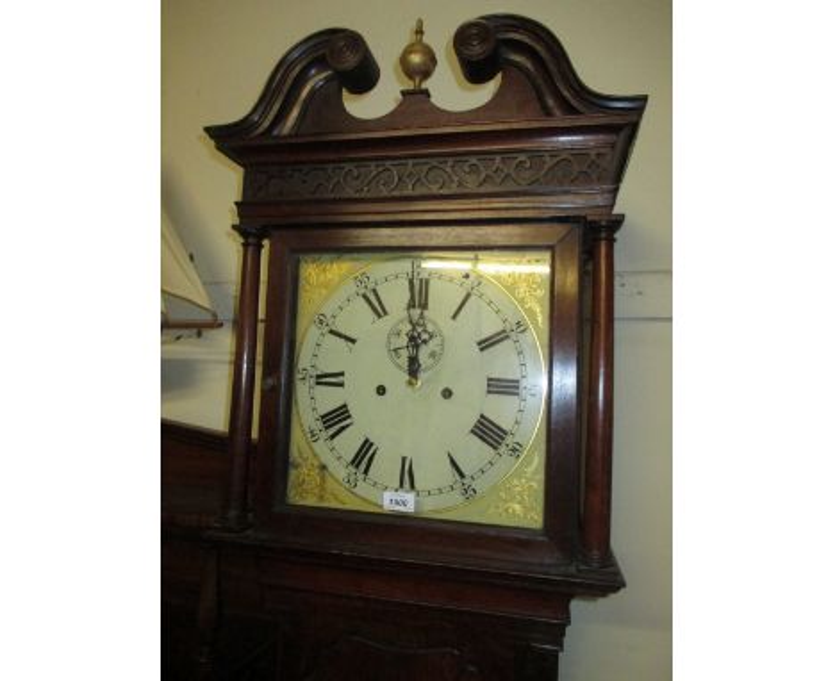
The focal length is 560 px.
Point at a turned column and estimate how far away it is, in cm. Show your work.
Position in the image: (600, 402)
Edge pixels: (596, 566), (603, 220)
Size in the image = sqrt((603 - 596)^2 + (566 - 220)^2) = 346 px
True size ≈ 41.5 cm
Distance = focal length * true size / size in the image = 560 * 41.5 / 346 = 67.2 cm
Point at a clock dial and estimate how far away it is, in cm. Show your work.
Position in the image: (420, 380)
Edge pixels: (380, 507), (441, 257)
Size in the image = sqrt((441 - 380)^2 + (507 - 257)^2) = 257 px
True size ≈ 33.2 cm
Distance = focal length * true size / size in the image = 560 * 33.2 / 257 = 72.3 cm
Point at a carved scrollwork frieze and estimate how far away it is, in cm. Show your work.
Position in the image: (434, 175)
Edge pixels: (245, 186), (609, 168)
Size in the image = sqrt((609 - 245)^2 + (186 - 168)^2) = 364 px
True size ≈ 46.1 cm
Distance = focal length * true size / size in the image = 560 * 46.1 / 364 = 70.9 cm
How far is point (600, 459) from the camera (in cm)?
67.3
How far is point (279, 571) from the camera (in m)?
0.739
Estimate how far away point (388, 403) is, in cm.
73.5
